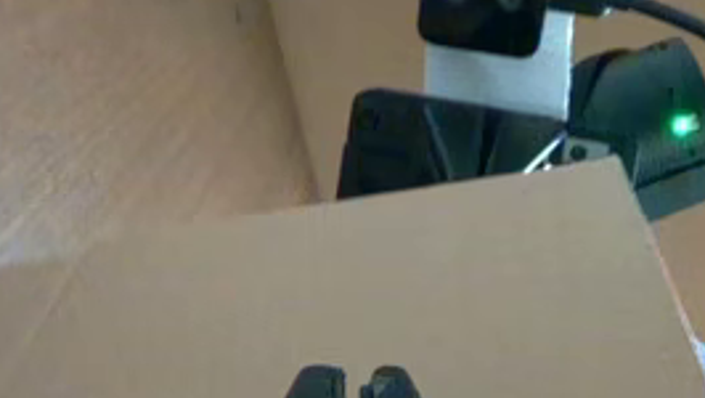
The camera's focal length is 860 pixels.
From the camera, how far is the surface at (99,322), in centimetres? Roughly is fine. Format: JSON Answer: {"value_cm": 19}
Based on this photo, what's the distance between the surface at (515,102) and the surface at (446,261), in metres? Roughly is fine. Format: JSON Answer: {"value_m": 0.13}
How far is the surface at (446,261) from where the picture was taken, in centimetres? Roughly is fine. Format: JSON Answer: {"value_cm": 18}
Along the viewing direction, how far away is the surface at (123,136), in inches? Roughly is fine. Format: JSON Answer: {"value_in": 19}
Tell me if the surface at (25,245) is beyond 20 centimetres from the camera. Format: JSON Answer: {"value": true}
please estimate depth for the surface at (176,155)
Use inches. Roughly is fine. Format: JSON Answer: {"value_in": 22}
